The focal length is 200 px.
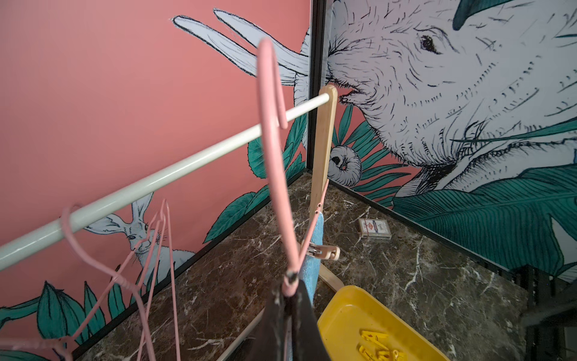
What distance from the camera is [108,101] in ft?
1.200

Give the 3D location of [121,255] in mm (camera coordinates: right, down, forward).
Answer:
(-385, 180, 479)

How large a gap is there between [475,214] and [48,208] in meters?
1.002

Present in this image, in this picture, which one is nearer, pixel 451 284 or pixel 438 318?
pixel 438 318

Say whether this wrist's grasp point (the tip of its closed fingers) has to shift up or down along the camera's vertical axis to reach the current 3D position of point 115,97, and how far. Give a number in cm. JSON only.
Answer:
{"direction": "up", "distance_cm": 18.5}

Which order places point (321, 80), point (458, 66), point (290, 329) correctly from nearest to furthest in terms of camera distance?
point (290, 329) < point (458, 66) < point (321, 80)

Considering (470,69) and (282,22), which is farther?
(282,22)

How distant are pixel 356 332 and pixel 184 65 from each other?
26.26 inches

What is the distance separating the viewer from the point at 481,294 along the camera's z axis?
1.665 ft

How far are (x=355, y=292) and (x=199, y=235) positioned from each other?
46.8 centimetres

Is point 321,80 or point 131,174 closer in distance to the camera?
point 131,174

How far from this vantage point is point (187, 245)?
611mm

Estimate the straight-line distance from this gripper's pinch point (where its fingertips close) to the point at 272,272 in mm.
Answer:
514

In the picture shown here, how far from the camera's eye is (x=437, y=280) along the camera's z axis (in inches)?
21.04

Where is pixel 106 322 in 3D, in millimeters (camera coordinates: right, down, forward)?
(-444, 347, 506)

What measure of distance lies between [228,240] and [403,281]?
51.4cm

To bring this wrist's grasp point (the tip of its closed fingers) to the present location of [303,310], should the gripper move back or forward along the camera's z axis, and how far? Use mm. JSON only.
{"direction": "back", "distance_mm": 22}

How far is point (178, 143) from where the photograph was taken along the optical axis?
48.7 cm

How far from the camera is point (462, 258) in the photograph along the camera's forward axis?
575 mm

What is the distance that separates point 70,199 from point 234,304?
0.402m

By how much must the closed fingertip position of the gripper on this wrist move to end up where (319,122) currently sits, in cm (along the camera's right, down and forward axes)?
(6.0, -13.2, 23.9)

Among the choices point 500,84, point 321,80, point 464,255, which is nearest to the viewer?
point 500,84

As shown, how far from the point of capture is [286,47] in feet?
2.015

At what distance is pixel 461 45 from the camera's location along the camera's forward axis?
0.463 m

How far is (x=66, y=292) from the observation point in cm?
42.2

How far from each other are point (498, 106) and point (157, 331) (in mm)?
931

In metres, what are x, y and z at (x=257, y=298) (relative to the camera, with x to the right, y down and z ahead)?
(-0.065, 0.295, 0.516)
